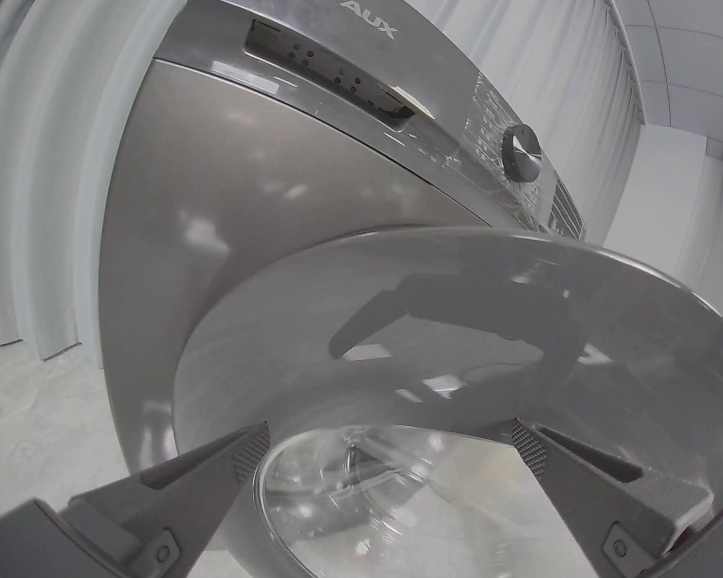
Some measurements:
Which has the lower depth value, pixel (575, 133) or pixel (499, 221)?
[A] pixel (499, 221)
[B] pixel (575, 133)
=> A
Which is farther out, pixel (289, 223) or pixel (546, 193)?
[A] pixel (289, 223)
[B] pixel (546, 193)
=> B
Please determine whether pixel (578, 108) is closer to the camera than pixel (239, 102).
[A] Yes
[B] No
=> B
